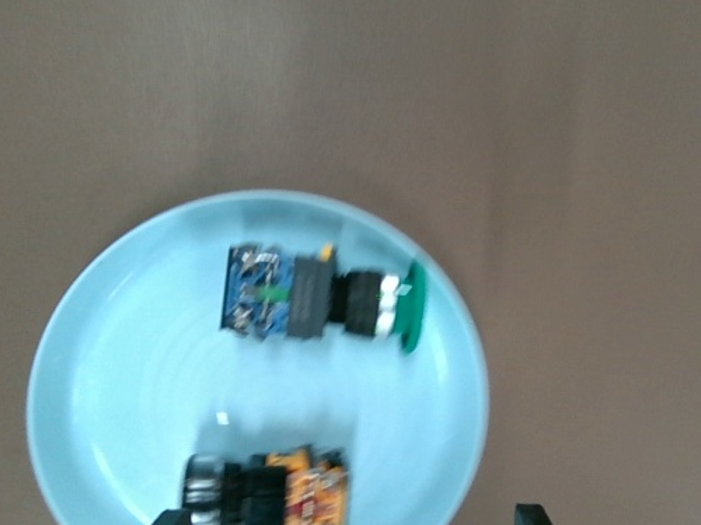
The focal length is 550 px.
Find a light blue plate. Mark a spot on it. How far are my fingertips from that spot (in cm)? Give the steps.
Where the fingertips would meet: at (357, 517), depth: about 16.4 cm
Light blue plate: at (139, 384), depth: about 22.9 cm
Forward = object depth - fingertip depth = 22.9 - 16.4 = 6.5 cm
Right of the fingertips: about -9.7 cm
Down from the fingertips: about -3.2 cm
Distance = sqrt(forward^2 + right^2 + down^2) = sqrt(6.5^2 + (-9.7)^2 + (-3.2)^2) = 12.1 cm
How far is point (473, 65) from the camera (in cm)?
23.8
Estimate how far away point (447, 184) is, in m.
0.243
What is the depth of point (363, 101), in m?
0.232
